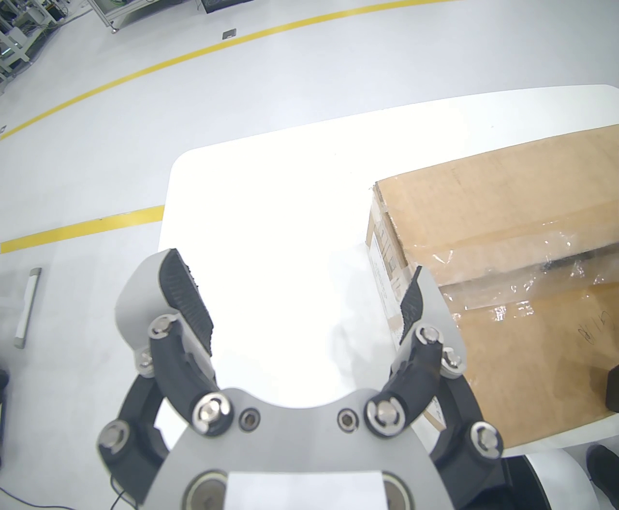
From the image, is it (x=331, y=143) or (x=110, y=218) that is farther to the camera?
(x=110, y=218)

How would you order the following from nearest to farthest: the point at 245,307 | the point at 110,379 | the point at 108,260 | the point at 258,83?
the point at 245,307
the point at 110,379
the point at 108,260
the point at 258,83

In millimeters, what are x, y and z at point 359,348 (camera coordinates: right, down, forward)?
(85, 132, 338)

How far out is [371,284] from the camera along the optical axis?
36.4 centimetres

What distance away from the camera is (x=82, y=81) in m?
2.047

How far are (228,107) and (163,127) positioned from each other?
0.492 metres

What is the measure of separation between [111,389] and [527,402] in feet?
4.787

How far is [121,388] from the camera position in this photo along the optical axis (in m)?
1.018

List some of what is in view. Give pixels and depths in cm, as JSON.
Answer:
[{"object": "box", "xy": [508, 203], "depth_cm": 20.1}, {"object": "table", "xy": [271, 193], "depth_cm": 45.3}]

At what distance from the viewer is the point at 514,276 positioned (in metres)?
0.184

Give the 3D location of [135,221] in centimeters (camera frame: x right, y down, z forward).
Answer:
(-97.4, -21.8, 132.6)

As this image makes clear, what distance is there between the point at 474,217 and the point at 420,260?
66 millimetres

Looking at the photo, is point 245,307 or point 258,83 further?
point 258,83

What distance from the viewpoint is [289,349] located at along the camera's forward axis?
355mm

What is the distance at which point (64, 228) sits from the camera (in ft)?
4.654

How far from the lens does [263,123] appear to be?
141.7cm

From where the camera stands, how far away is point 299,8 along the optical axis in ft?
5.940

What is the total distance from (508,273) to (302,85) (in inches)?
68.49
